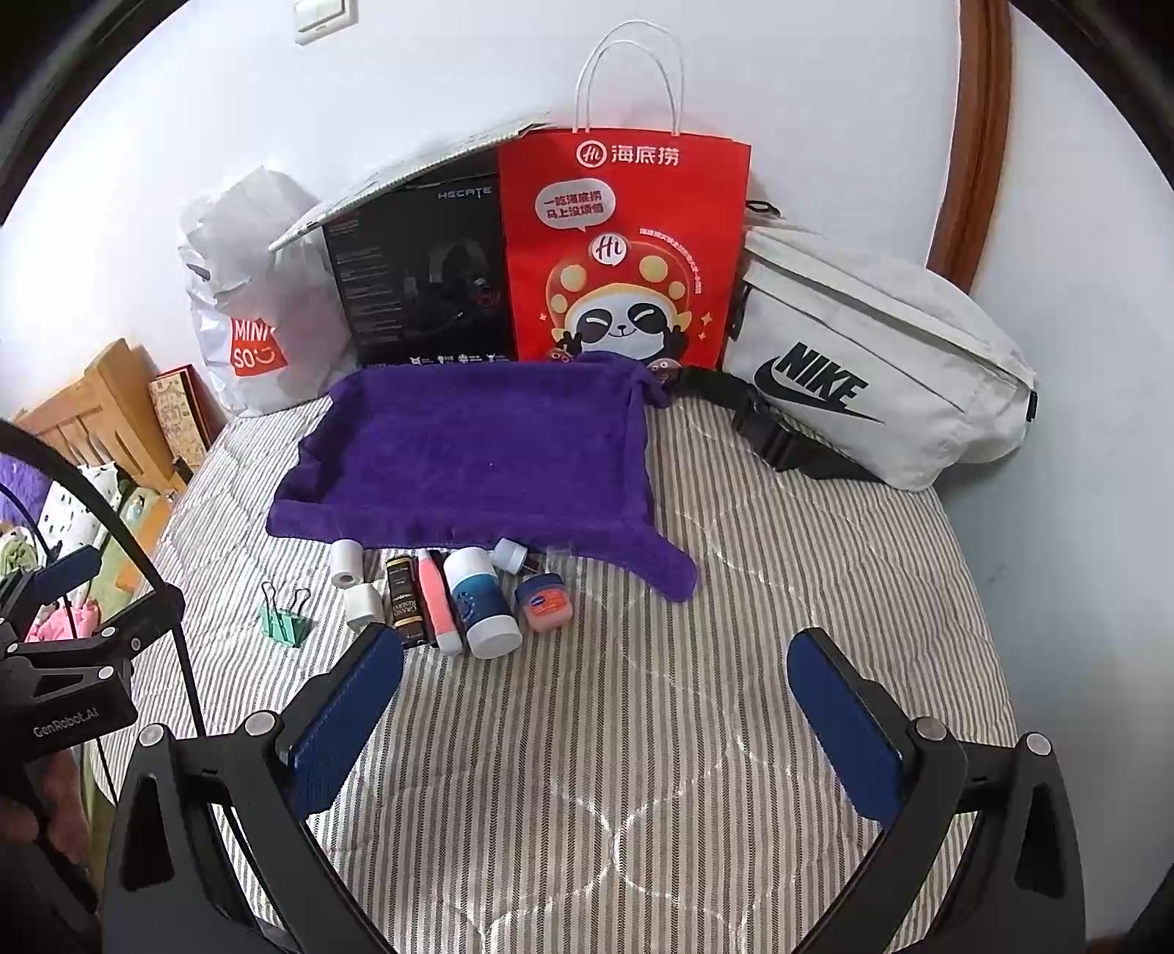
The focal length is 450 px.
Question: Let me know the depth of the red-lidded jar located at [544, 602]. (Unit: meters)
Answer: About 0.307 m.

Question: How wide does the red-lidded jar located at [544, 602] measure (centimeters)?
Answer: About 3.7 cm.

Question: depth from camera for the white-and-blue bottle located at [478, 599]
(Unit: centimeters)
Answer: About 29.1 cm.

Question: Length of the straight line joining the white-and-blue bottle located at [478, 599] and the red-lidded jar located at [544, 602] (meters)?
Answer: About 0.046 m.

